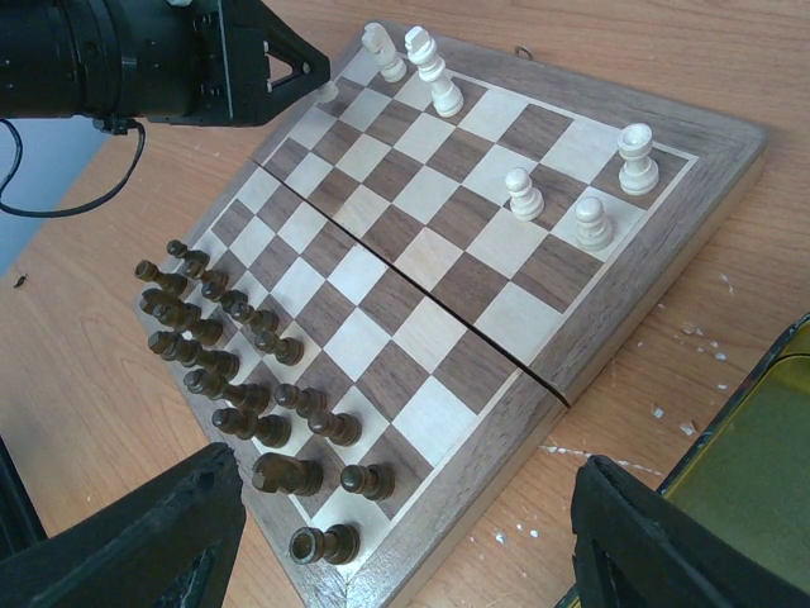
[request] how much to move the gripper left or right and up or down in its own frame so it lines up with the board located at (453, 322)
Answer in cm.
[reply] right: 2.0; down: 4.7
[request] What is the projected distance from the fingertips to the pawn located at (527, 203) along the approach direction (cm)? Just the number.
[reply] 16.0
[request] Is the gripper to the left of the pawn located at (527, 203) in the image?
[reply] yes
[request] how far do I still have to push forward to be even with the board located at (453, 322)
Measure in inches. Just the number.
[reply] 5.4
